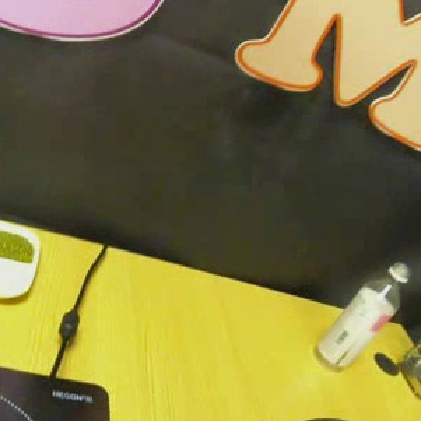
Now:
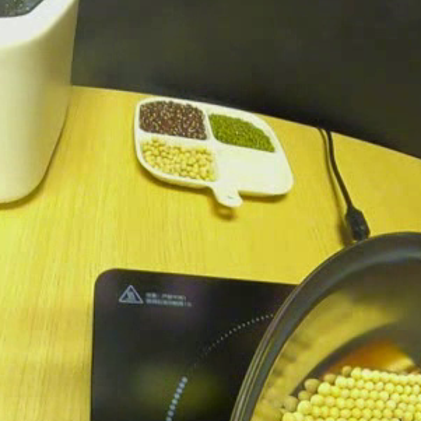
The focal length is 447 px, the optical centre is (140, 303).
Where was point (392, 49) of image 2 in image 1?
[168, 164]
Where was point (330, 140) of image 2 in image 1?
[104, 255]
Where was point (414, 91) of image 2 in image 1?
[196, 203]
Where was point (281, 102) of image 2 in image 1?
[71, 218]
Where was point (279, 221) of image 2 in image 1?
[5, 319]
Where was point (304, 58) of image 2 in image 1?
[84, 177]
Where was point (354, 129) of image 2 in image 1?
[141, 245]
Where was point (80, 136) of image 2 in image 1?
out of view
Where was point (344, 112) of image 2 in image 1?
[131, 228]
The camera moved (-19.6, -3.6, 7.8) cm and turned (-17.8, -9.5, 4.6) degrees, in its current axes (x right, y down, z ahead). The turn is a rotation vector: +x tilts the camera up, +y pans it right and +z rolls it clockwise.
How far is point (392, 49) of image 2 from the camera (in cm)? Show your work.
In image 1: (168, 164)
Lens distortion: too large to triangulate
Depth ≈ 38.2 cm
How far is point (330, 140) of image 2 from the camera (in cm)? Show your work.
In image 1: (104, 255)
Lens distortion: too large to triangulate
Depth ≈ 48.3 cm
